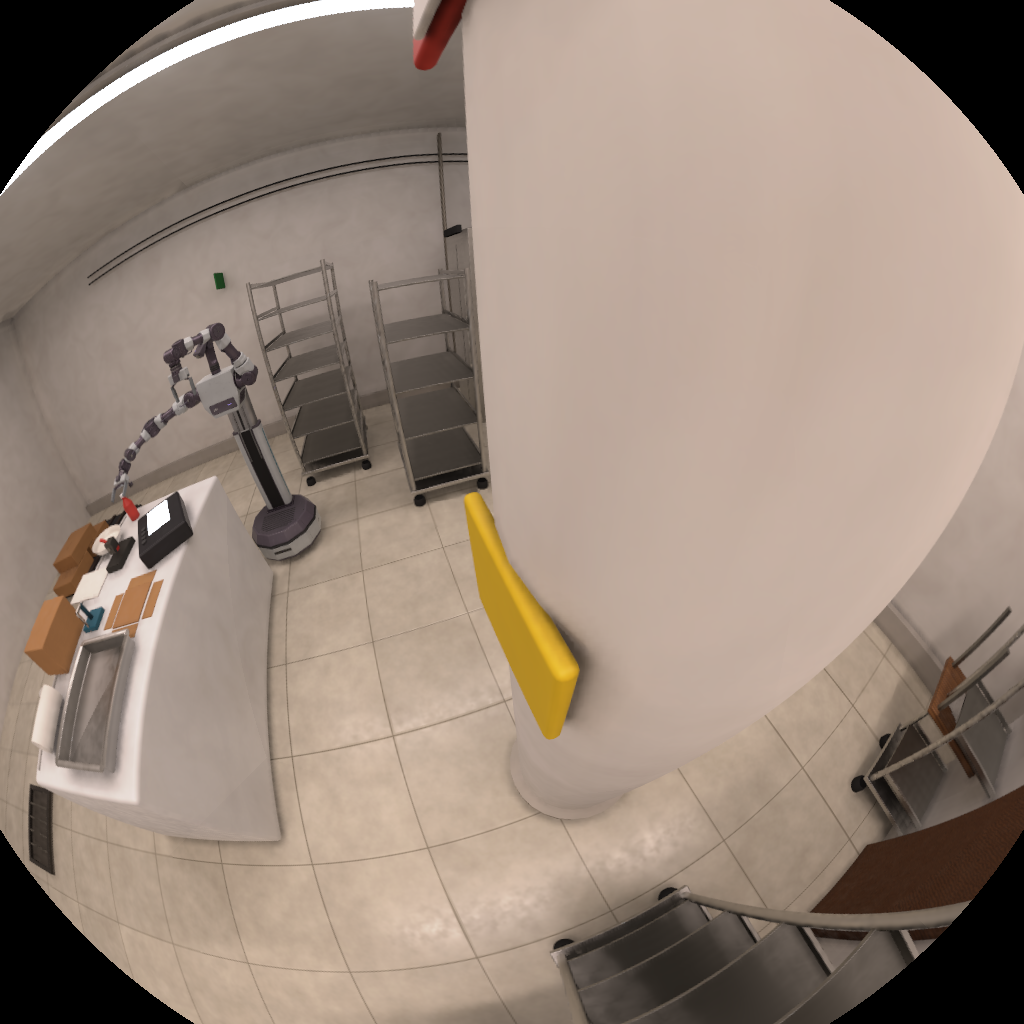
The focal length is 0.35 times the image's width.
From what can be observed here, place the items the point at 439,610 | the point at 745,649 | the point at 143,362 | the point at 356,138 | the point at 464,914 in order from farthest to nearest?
the point at 143,362, the point at 356,138, the point at 439,610, the point at 464,914, the point at 745,649

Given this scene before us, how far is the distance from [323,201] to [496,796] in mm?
5115

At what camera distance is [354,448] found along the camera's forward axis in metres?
2.935

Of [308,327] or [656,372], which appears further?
[308,327]

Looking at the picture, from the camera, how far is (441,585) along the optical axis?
2.074 m

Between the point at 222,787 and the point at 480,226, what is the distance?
1722 mm

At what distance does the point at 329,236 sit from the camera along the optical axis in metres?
2.812

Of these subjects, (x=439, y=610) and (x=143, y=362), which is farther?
(x=143, y=362)

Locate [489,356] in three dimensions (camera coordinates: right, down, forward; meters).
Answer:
(-0.014, -0.094, 0.206)

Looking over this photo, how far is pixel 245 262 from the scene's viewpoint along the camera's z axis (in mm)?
2548

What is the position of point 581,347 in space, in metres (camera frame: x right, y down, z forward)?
(0.027, -0.064, 0.130)

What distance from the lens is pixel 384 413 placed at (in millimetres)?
4026

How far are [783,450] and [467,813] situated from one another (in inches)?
64.45

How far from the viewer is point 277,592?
6.624ft

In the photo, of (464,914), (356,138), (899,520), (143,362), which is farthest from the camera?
(143,362)

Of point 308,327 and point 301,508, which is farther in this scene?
point 308,327

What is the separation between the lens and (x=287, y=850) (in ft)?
2.837

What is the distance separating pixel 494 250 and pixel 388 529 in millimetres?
2485

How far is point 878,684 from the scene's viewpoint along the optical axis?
3.938ft

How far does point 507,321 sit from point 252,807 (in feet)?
5.998

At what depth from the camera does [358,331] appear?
3.647 m

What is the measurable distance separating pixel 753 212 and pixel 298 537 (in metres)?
2.629

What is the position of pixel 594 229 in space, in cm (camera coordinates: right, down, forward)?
(2.9, -9.8, 9.7)
